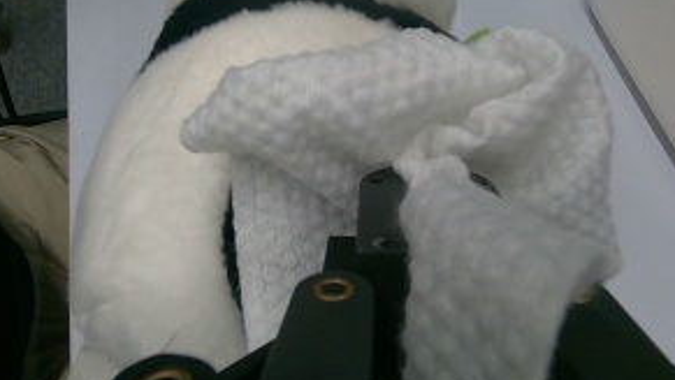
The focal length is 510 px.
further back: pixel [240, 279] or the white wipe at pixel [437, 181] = pixel [240, 279]
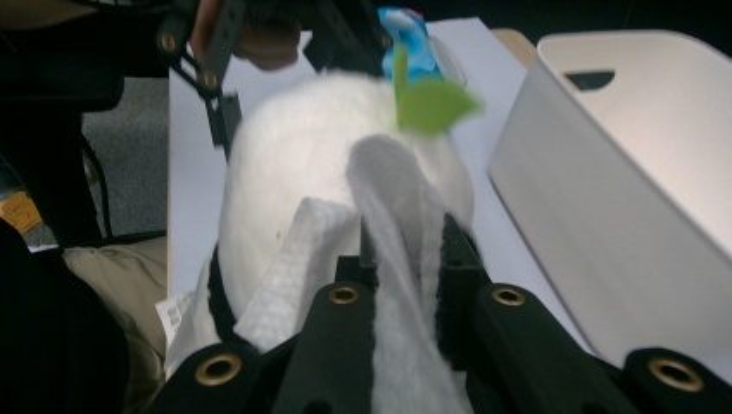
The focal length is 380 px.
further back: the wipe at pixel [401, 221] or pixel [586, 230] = pixel [586, 230]
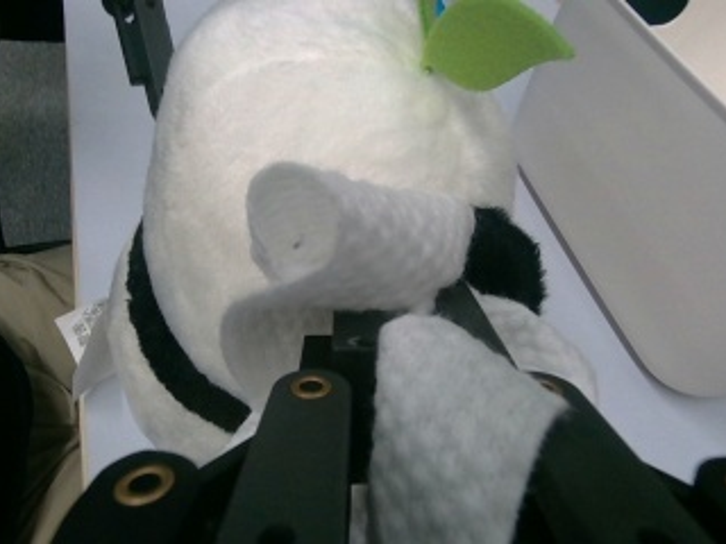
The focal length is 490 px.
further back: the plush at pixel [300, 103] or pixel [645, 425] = pixel [645, 425]
